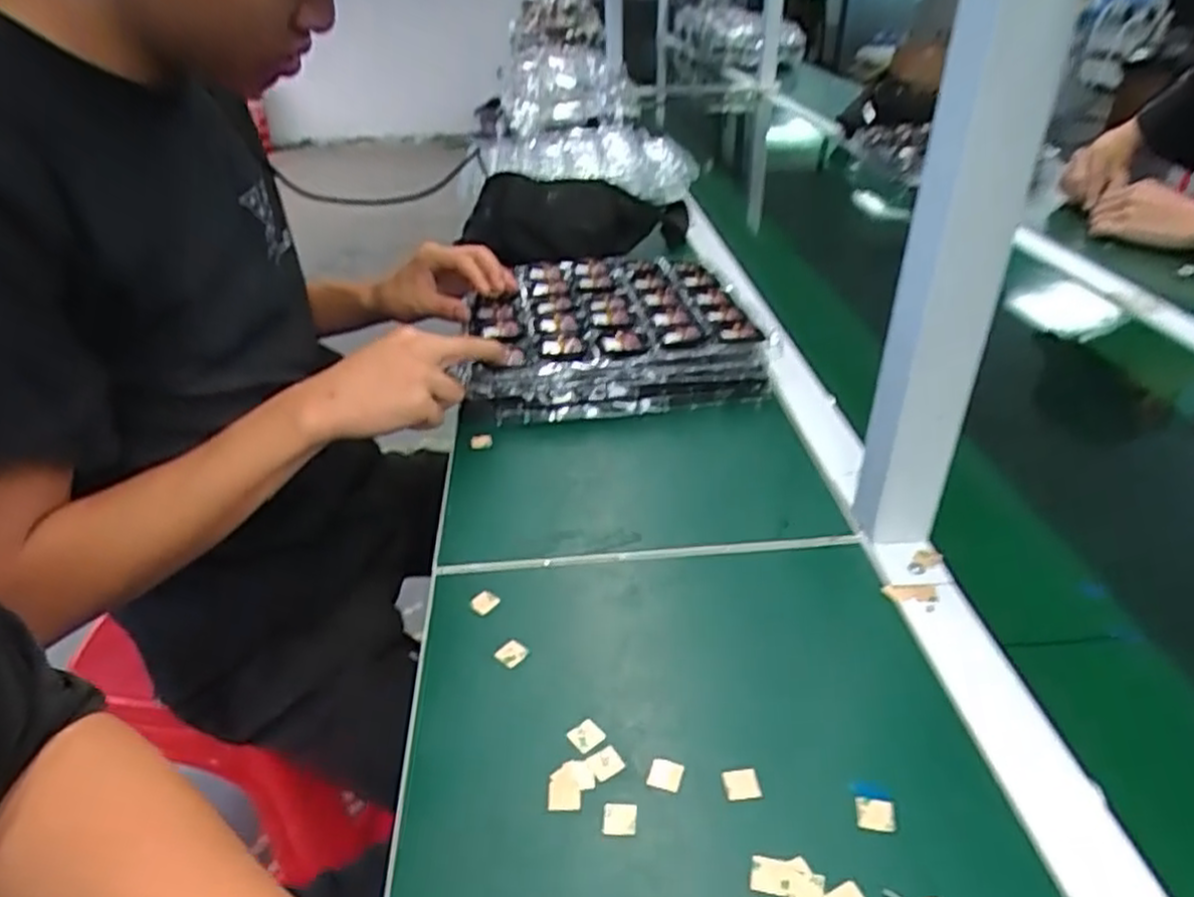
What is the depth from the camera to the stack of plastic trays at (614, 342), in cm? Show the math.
Edge pixels: (459, 372), (766, 348)
Real size parallel to the image plane ≈ 31.4 cm
Size in the image = √((766 − 459)² + (372 − 348)²) = 308 px
Focal length ≈ 760 px
Distance from the camera = focal length × real size / size in the image = 760 × 31.4 / 308 = 77.5 cm
